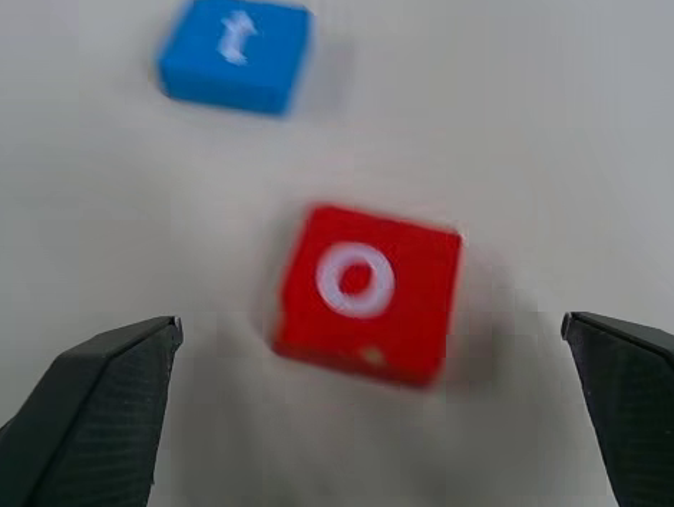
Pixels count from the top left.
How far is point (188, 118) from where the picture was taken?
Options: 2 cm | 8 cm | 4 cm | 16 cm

16 cm

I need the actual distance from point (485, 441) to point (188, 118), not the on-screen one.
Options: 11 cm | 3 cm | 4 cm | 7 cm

11 cm

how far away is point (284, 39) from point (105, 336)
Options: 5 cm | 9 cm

9 cm

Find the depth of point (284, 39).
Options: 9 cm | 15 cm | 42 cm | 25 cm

15 cm

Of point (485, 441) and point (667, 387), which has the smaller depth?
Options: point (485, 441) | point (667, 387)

point (667, 387)

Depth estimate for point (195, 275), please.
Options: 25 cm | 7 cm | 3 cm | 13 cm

13 cm

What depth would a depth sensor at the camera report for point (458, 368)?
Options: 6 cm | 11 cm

11 cm

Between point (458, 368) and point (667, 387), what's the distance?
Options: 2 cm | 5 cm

5 cm

